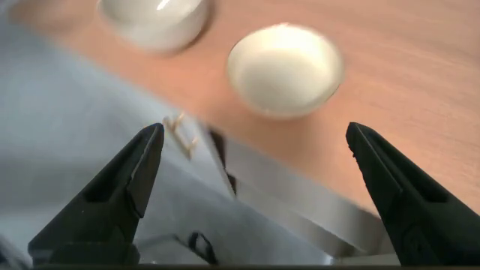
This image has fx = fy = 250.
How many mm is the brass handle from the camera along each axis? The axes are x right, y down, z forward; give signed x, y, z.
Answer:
(-119, -16, 442)
